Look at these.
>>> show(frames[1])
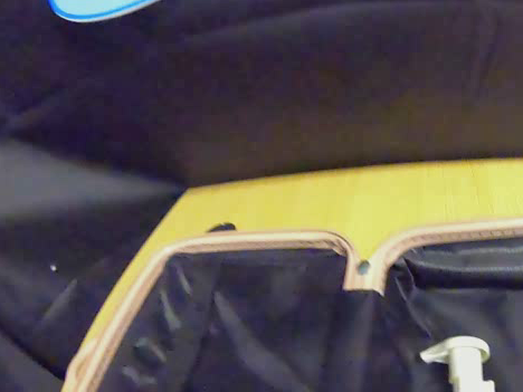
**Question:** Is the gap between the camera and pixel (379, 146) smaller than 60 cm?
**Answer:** yes

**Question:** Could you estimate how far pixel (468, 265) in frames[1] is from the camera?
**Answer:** I'd estimate 24.3 cm.

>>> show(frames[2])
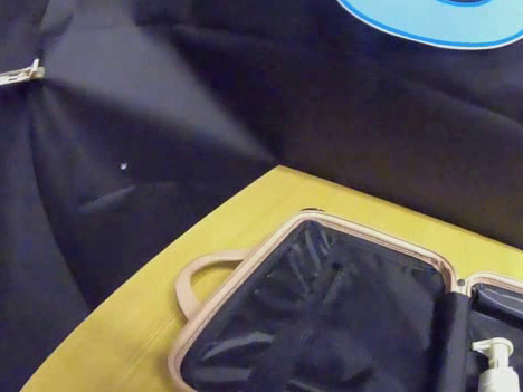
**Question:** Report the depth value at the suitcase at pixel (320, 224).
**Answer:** The suitcase at pixel (320, 224) sits about 49.3 cm away.

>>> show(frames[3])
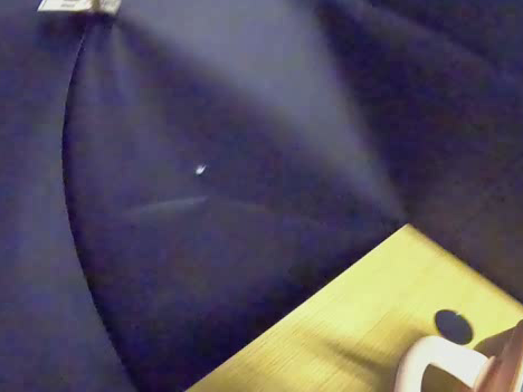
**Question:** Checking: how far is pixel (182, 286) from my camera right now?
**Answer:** It's about 52.3 cm away.

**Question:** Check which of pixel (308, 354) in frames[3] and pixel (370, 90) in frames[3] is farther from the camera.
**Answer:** Pixel (370, 90) in frames[3] is more distant.

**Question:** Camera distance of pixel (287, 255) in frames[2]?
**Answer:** Depth: 44.5 cm.

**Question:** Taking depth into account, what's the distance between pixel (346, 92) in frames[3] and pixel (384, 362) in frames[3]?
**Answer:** Roughly 35.7 cm.

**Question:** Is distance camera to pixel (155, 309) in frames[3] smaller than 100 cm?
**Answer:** yes

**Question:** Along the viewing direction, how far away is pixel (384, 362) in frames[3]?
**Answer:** That's 28.8 cm.

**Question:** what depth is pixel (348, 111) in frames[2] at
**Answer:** About 55.4 cm.

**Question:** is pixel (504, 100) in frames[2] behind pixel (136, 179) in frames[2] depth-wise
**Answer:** no

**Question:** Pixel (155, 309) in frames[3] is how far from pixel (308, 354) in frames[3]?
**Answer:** Somewhere around 30.7 cm.

